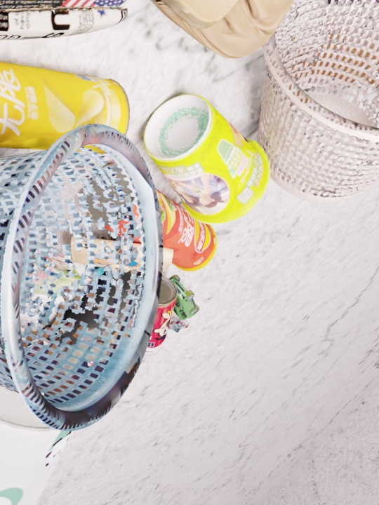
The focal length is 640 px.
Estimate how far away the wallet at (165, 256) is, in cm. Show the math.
Opposite edges: (71, 247), (172, 260)
Physical span ≈ 11.9 cm
Apparent span = √((172 - 71)² + (260 - 247)²) = 102 px
Depth = focal length · physical span / apparent span = 640 · 11.9 / 102 = 74.7 cm
